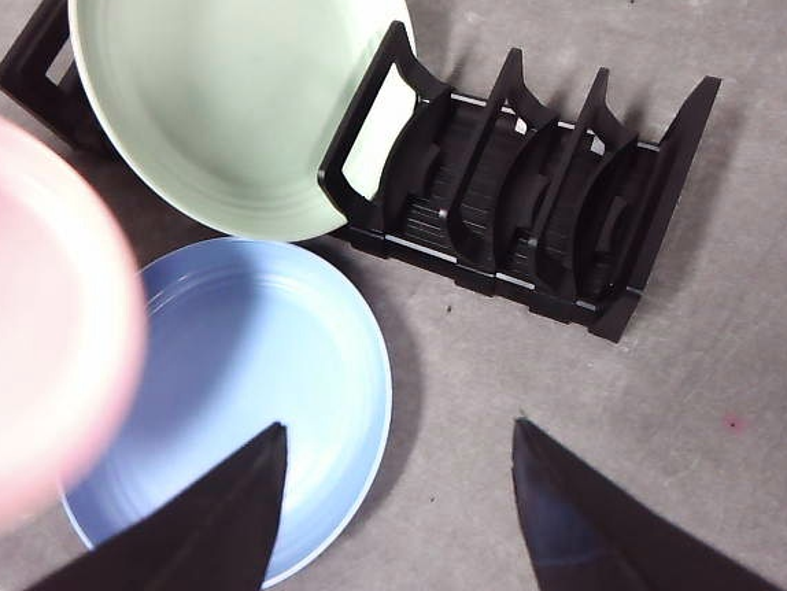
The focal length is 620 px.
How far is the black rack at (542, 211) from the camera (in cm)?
30.9
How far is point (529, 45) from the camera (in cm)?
41.6
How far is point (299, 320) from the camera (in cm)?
37.2
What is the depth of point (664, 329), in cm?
34.1
